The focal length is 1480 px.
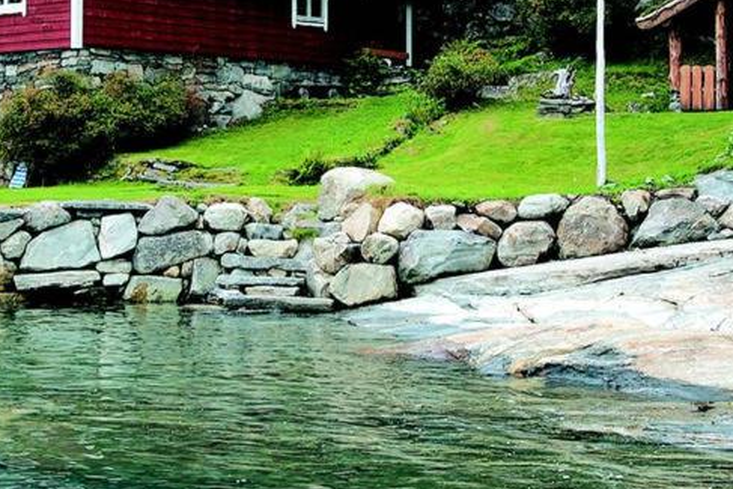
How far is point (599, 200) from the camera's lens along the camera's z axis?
22080mm

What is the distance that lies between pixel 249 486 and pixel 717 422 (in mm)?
4696

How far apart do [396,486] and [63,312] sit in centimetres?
1252

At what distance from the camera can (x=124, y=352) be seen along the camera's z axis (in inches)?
699

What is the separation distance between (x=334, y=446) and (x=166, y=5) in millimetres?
26038

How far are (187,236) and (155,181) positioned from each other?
238 inches

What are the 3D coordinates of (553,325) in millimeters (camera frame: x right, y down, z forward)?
(2200, 955, 17720)

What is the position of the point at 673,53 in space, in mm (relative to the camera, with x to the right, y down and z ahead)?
(6645, -4147, 32290)

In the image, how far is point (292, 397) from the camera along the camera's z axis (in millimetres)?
14459

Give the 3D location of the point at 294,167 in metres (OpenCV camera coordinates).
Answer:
(-1.39, -1.48, 28.46)

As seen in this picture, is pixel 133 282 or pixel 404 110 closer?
pixel 133 282

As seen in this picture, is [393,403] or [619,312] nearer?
[393,403]

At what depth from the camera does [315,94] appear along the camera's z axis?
4035cm

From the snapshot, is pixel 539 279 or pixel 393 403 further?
pixel 539 279

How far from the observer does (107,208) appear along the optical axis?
79.1ft

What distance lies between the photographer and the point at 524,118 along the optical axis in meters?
32.1

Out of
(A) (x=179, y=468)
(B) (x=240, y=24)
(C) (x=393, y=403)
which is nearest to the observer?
(A) (x=179, y=468)

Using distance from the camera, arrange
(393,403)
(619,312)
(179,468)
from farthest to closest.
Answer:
(619,312) → (393,403) → (179,468)

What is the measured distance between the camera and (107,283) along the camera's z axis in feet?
78.6

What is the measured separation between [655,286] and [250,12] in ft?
71.9

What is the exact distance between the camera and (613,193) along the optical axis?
22.3 meters

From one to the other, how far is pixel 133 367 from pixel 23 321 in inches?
202

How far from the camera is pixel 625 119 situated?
98.7 ft
